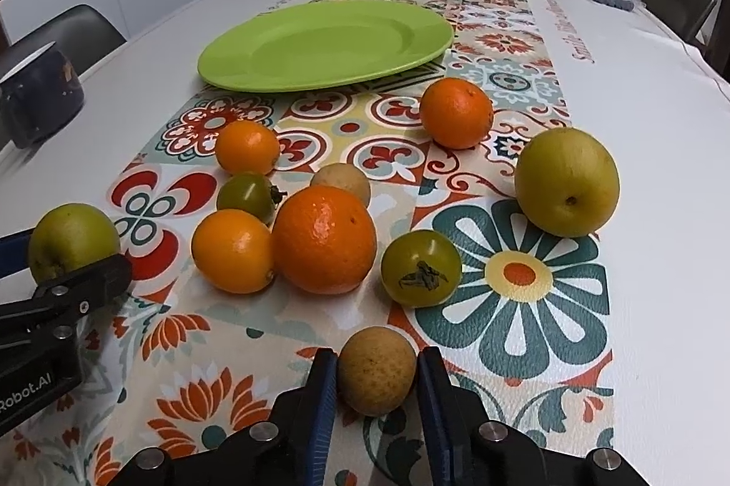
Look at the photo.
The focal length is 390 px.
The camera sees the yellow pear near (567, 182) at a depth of 13.6 cm.
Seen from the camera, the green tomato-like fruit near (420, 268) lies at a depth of 13.0 cm.
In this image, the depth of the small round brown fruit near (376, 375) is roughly 10.7 cm.
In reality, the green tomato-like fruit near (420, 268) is 2.9 cm wide.
